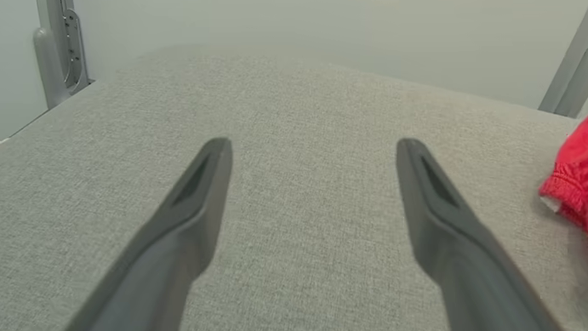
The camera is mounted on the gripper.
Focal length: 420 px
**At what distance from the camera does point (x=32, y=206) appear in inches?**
10.6 inches.

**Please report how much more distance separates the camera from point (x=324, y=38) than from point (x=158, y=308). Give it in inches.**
28.1 inches.

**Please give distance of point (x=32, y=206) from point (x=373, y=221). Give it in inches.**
8.8 inches.

